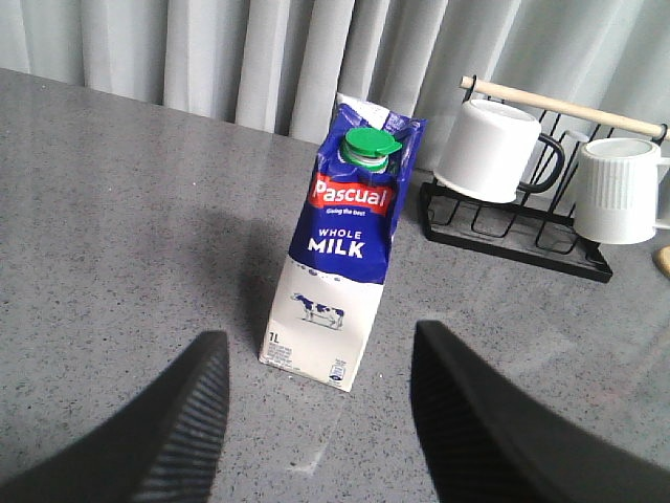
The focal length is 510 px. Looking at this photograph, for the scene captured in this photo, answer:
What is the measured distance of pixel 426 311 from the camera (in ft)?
1.641

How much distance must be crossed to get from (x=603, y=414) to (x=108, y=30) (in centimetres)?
72.8

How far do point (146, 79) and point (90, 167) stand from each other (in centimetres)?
24.0

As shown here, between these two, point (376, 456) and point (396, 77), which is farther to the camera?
point (396, 77)

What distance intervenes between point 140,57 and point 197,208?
319mm

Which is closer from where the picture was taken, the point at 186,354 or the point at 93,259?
the point at 186,354

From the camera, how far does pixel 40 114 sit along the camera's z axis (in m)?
0.647

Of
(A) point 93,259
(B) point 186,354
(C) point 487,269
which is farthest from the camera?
(C) point 487,269

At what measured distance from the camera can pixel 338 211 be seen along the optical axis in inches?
12.50

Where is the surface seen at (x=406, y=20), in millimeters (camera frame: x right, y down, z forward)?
(97, -283, 705)

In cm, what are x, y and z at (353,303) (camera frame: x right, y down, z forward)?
(1.2, 5.1, 34.7)

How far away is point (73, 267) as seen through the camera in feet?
1.440

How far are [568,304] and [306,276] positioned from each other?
361 mm

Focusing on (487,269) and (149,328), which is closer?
(149,328)

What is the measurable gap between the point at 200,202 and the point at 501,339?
0.344m

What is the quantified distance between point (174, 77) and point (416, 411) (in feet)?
2.352

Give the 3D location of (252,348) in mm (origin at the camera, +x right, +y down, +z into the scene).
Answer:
(-66, 95, 409)

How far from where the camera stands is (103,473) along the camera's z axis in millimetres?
67

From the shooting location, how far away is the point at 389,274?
53.9 centimetres

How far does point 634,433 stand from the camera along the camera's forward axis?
426mm

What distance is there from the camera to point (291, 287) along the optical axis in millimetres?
350

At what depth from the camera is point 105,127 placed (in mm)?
660

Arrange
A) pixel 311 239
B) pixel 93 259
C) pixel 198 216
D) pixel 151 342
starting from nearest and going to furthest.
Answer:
1. pixel 311 239
2. pixel 151 342
3. pixel 93 259
4. pixel 198 216
